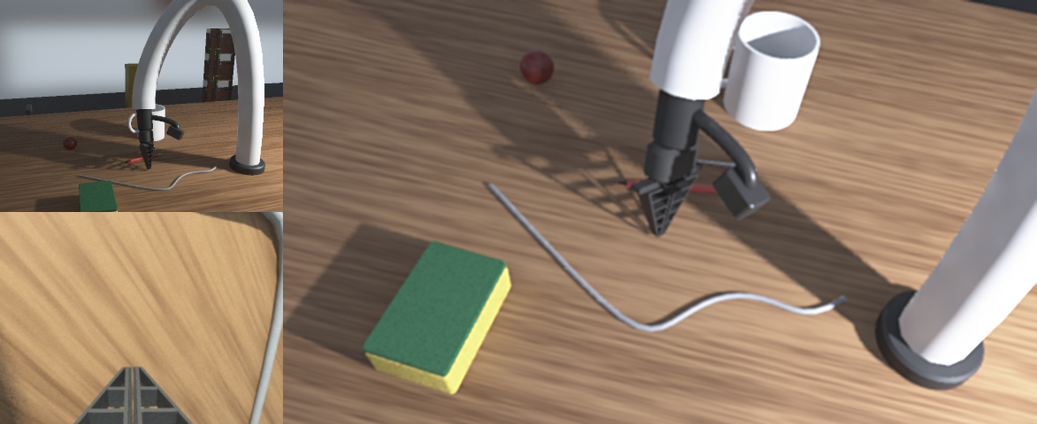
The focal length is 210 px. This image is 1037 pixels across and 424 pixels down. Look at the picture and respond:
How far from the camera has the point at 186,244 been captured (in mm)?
97

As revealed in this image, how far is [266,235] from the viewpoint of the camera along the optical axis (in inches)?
4.29

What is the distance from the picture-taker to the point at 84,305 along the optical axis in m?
0.089

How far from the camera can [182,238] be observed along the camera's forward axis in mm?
95

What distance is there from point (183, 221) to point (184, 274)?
0.022 m

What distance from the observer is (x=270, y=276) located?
0.118 m

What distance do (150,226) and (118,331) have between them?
4.7 centimetres

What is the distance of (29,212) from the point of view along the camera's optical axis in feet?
0.243

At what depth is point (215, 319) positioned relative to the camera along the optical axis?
11.4 centimetres

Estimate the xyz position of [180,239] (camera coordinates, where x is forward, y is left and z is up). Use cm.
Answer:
(9.5, -1.7, 3.4)

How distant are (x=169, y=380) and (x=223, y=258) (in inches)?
2.72

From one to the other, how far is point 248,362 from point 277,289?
0.150 feet

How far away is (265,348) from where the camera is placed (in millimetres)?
133

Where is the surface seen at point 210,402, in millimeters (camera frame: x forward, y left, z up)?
(131, -43, -54)

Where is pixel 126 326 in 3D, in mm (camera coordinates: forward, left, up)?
(98, 7, -4)

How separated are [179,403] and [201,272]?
0.076 meters

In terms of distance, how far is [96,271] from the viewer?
87 mm
